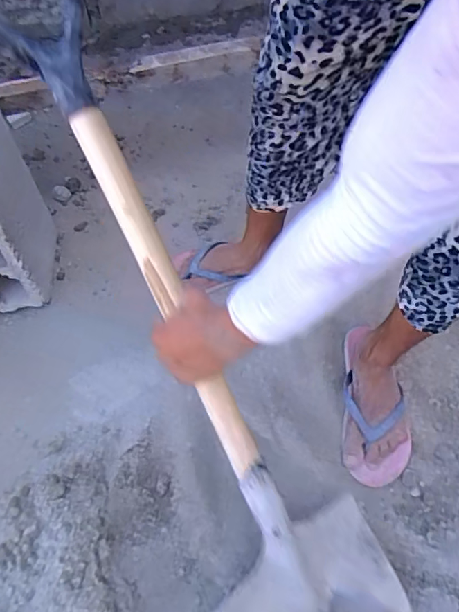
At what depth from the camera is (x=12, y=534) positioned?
746 millimetres

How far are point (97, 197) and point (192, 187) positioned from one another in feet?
0.748

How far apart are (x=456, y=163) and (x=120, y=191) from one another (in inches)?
13.80

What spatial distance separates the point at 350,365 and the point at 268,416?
0.173m

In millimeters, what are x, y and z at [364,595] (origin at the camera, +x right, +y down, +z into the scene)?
(178, 378, 682)

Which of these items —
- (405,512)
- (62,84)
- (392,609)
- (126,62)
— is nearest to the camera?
(62,84)

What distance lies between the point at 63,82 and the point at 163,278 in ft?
0.714

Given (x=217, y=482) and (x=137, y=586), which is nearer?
(x=137, y=586)

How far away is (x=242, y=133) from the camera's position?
1.213 meters

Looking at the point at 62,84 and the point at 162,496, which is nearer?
the point at 62,84

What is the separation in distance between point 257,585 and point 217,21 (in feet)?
5.316

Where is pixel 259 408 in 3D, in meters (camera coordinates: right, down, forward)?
(0.051, 0.172, 0.855)

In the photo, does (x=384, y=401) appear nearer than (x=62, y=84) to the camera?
No

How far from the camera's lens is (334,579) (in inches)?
26.68

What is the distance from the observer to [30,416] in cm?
84.9

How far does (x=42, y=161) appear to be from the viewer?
3.962 ft

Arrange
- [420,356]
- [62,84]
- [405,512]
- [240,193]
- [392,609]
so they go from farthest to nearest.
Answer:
[240,193], [420,356], [405,512], [392,609], [62,84]

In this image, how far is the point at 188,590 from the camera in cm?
70.9

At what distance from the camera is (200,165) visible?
1.183m

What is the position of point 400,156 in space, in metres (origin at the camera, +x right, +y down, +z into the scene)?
(0.081, -0.071, 0.221)

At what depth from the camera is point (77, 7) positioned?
455 millimetres

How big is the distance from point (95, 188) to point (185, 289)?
0.741 metres

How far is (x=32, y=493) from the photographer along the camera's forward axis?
77.6 cm
